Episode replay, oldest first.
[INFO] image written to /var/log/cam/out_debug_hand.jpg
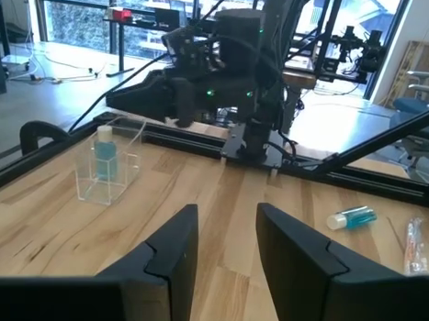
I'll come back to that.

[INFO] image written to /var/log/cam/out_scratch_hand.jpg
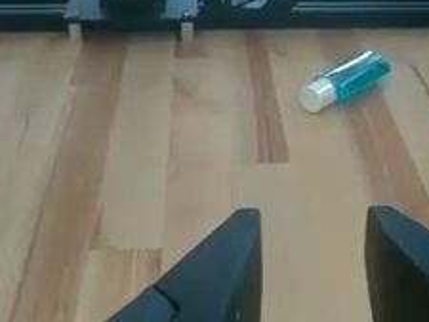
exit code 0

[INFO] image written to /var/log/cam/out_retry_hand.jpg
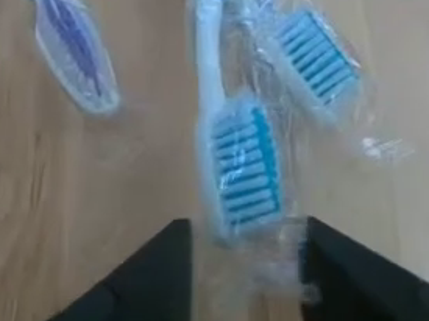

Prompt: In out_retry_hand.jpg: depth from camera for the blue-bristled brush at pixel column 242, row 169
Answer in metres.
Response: 0.103 m

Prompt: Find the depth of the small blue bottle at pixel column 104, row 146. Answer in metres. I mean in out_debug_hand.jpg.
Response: 0.468 m

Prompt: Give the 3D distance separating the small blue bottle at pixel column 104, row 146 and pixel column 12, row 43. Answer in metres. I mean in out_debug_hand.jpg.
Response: 4.678 m

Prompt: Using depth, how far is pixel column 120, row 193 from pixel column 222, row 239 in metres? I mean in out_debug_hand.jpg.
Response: 0.187 m

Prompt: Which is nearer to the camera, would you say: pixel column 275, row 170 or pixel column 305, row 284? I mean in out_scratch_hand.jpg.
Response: pixel column 305, row 284

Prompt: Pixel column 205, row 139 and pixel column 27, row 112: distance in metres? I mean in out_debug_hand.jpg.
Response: 2.924 m

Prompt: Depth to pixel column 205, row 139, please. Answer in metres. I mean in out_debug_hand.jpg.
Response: 0.680 m

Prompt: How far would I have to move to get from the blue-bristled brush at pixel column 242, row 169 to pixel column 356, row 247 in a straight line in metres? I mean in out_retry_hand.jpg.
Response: 0.027 m

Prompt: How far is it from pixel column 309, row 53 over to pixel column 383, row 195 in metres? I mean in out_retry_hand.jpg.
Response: 0.044 m

